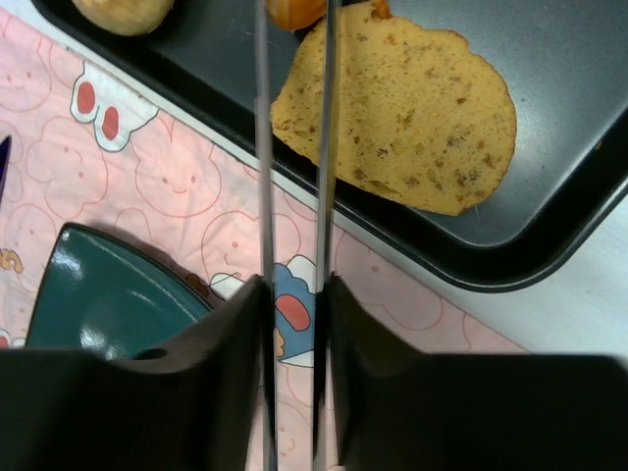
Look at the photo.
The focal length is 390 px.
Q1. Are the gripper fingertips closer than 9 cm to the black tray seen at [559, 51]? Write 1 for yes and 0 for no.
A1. 0

